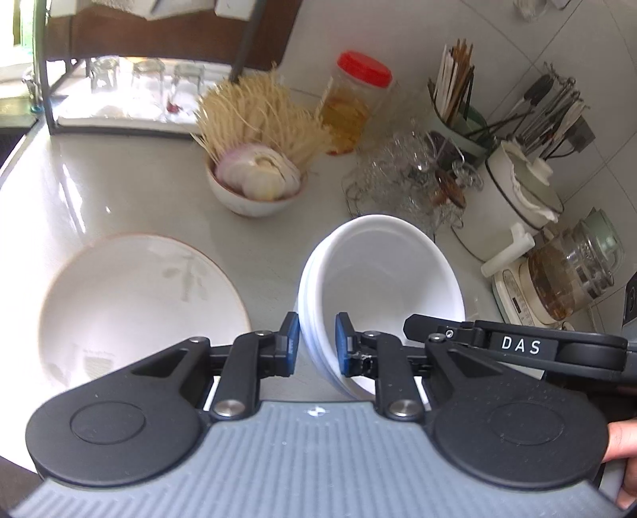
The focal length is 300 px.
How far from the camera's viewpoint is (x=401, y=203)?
0.357 metres

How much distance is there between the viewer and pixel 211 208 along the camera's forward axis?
0.340 m

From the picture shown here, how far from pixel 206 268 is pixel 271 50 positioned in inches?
12.80

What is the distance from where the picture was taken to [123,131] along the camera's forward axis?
13.19 inches

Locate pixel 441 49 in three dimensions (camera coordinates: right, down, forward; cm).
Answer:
(22.5, -36.5, 41.8)

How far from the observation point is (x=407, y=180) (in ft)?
1.150

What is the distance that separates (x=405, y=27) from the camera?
38.5cm

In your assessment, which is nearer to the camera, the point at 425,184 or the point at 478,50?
the point at 425,184

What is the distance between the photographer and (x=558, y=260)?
1.333ft

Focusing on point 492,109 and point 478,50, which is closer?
point 478,50

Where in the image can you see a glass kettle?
(573, 267)

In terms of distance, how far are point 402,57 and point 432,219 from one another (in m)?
0.317

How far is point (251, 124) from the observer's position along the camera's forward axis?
295mm

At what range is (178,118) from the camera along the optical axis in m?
0.370

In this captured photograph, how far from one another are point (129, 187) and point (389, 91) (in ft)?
1.351

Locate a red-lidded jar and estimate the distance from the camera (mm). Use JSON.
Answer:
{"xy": [350, 108], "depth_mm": 439}

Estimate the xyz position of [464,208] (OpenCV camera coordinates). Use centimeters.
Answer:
(17.4, -5.0, 32.2)

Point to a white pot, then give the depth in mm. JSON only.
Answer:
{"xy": [514, 195], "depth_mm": 401}

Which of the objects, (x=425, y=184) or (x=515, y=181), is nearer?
(x=425, y=184)

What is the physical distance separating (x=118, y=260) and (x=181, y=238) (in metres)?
0.087
